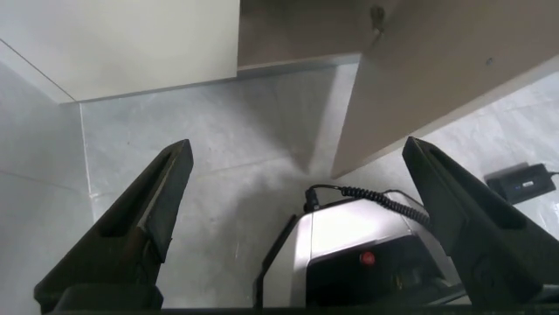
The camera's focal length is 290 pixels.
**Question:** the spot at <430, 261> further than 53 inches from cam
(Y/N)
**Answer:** N

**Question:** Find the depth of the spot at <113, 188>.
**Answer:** ~0.770 metres

